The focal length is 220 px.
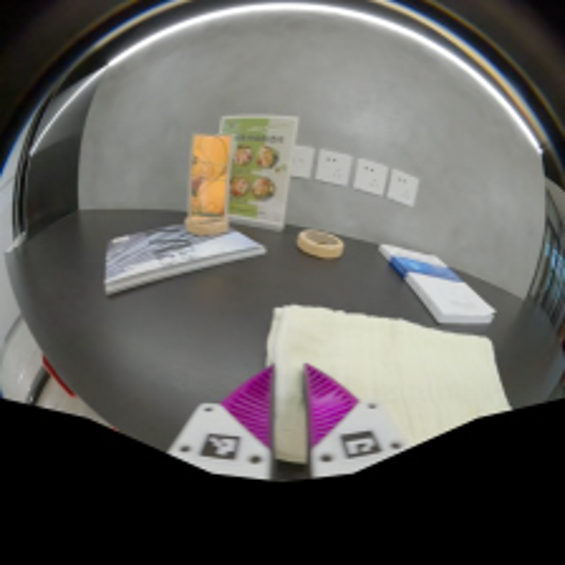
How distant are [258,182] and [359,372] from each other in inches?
19.64

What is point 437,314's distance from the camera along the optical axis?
0.31 m

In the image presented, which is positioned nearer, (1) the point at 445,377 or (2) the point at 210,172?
(1) the point at 445,377

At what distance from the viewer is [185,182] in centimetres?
59.9

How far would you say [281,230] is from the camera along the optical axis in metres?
0.58

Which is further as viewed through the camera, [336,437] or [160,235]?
[160,235]

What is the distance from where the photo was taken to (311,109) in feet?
1.48

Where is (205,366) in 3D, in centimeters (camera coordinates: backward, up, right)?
(-19.6, -8.3, -7.6)

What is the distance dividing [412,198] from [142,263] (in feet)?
2.21

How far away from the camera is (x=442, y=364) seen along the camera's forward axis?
0.20 m

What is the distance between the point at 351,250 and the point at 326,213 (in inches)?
5.52

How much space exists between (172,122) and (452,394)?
0.90 meters

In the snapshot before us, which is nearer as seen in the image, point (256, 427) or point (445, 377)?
point (256, 427)

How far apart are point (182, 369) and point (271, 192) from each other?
1.553 ft

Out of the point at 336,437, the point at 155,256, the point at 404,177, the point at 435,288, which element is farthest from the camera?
the point at 404,177

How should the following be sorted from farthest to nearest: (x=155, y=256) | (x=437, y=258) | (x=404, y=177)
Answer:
1. (x=437, y=258)
2. (x=404, y=177)
3. (x=155, y=256)

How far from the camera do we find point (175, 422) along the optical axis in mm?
137

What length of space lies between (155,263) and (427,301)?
48.8 centimetres

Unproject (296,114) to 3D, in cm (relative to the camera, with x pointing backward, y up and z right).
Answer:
(-46.5, 44.9, 3.6)

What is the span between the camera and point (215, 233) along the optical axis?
462 millimetres

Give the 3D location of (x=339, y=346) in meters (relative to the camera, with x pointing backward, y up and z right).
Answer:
(-0.222, -0.069, 0.060)

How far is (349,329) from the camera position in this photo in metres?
0.25

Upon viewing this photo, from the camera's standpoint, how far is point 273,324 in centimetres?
25.0
